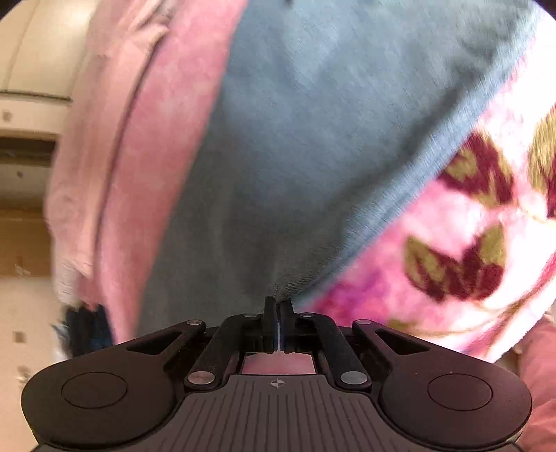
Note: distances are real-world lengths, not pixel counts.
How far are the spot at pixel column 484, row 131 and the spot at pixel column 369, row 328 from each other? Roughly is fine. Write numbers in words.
Eleven centimetres
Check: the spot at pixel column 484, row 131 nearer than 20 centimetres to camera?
Yes
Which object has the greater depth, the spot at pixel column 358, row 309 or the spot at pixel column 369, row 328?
The spot at pixel column 358, row 309
